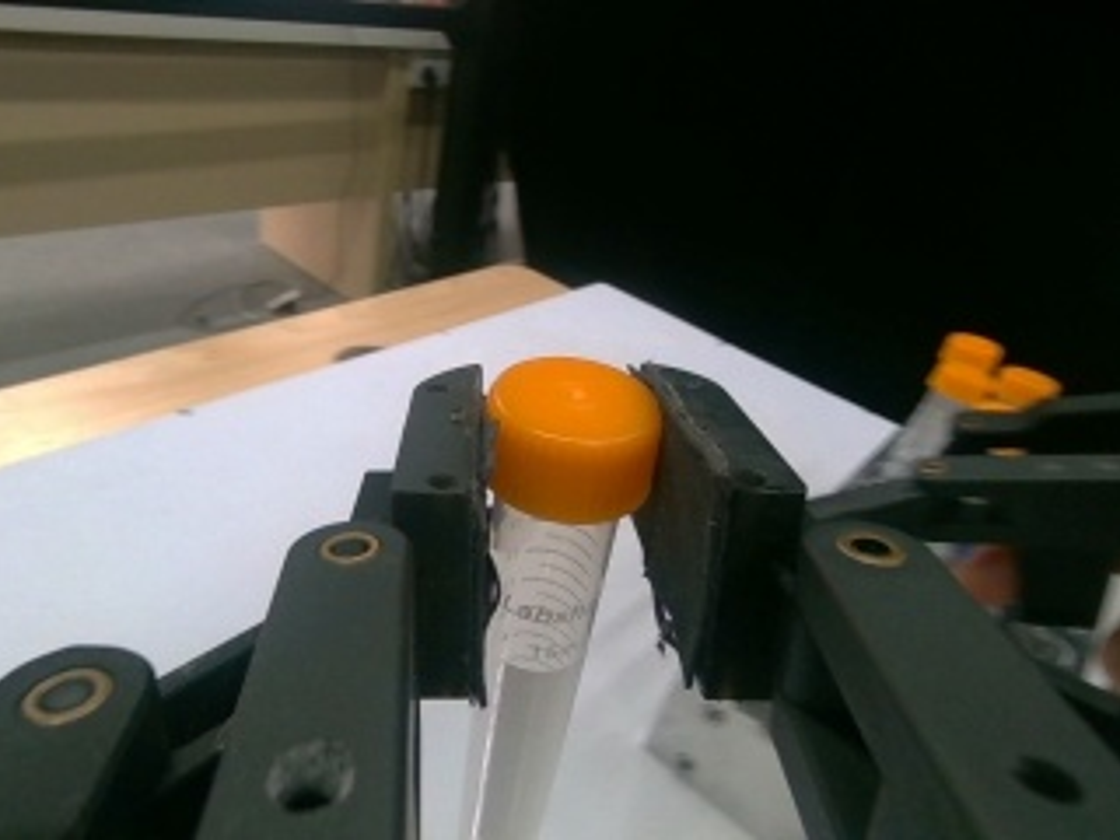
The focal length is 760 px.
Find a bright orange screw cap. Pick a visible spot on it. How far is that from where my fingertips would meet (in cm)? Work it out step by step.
Where the fingertips would meet: pixel (552, 463), depth ≈ 11.2 cm
Bright orange screw cap: pixel (582, 484), depth ≈ 8.2 cm
Ahead = object depth - fingertip depth = 8.2 - 11.2 = -3.0 cm
Right of the fingertips ≈ 0.0 cm
Down from the fingertips ≈ 0.0 cm
Total distance = √(ahead² + right² + down²) = √((-3.0)² + 0.0² + 0.0²) = 3.0 cm
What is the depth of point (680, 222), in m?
1.271
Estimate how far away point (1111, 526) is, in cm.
16.3
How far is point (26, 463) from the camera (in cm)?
36.3
